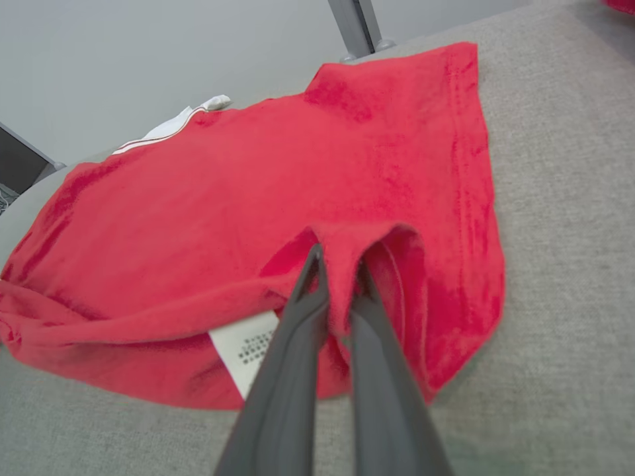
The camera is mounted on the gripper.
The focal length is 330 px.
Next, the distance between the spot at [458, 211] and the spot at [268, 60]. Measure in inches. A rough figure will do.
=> about 23 inches
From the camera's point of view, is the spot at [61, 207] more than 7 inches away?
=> yes
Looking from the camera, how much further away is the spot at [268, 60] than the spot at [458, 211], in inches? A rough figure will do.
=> about 19 inches
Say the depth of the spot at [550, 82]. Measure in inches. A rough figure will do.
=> about 7 inches
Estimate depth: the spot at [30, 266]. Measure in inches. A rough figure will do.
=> about 12 inches
